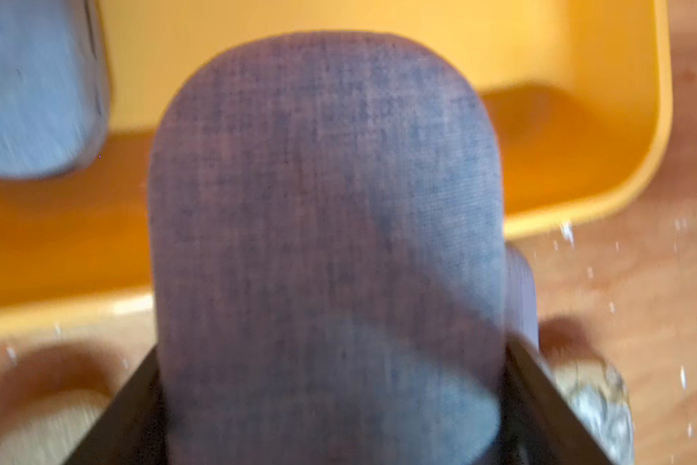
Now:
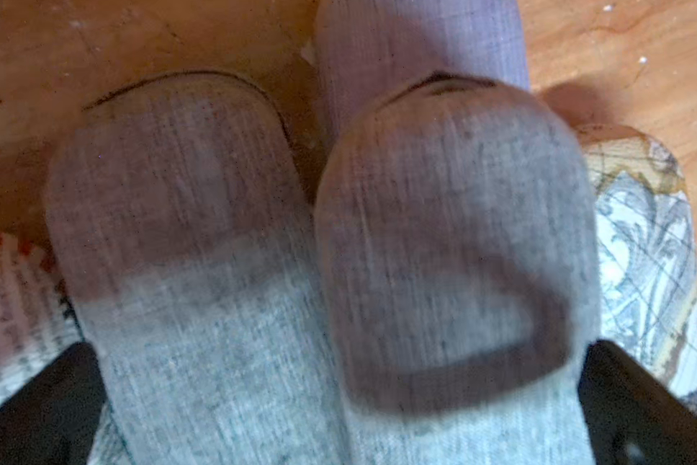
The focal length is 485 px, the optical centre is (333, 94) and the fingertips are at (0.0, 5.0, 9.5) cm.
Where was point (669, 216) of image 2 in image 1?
[615, 418]
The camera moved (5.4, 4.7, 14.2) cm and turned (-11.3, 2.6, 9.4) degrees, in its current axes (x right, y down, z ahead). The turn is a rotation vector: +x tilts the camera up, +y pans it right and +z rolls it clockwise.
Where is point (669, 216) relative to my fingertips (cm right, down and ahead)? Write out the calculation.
In image 1: (615, 418)
Lens distortion: small
Without the rotation = (615, 418) rotated by (11.3, -2.6, -9.4) degrees = (598, 248)
Parallax in x = 598 - 669 = -71 px
Pixels from centre = 598 - 333 = 265 px
Depth = (focal length · move right - pixels from centre · move ahead) / parallax = (485 · 5.4 - 265 · 14.2) / (-71) = (2619 - 3763) / (-71) = -1144 / (-71) = 16.1 cm
Right of the camera ≈ 11.2 cm
Down from the camera ≈ 3.8 cm
Offset = (right, down, depth) - fingertips = (11.2, 3.8, 16.1) - (0.0, 5.0, 9.5) = (11.2, -1.2, 6.6) cm
Is that point where the fingertips would close? no
